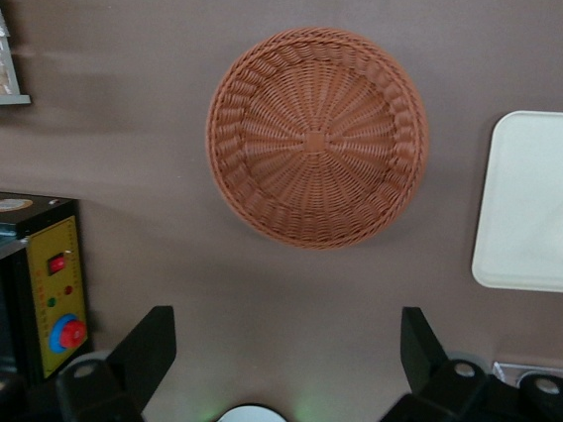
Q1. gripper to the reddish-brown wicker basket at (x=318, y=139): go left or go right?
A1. right

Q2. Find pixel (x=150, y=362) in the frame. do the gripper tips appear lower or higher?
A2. higher

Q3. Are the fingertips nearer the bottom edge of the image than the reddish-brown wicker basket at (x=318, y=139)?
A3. yes

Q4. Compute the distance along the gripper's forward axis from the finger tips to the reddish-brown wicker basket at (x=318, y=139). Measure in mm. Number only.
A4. 398

